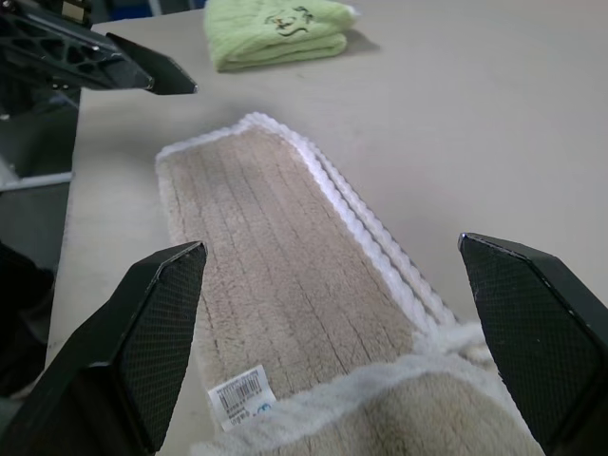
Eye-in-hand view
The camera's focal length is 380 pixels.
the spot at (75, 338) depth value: 6.0cm
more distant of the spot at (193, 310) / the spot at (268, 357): the spot at (268, 357)
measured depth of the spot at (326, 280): 19.4cm
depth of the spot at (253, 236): 22.2cm
